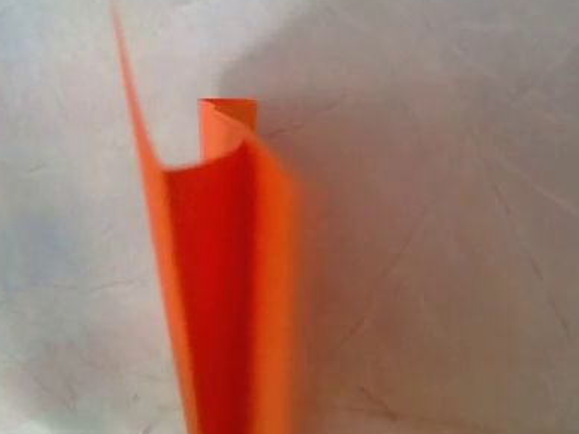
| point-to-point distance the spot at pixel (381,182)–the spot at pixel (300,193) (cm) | 1.6 |
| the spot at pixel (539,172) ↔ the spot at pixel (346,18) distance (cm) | 3.6 |
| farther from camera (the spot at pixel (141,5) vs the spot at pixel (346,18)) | spot at pixel (141,5) |
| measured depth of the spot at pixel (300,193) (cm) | 10.6 |
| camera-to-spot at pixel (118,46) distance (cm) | 12.3 |
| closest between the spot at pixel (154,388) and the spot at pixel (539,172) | spot at pixel (539,172) |
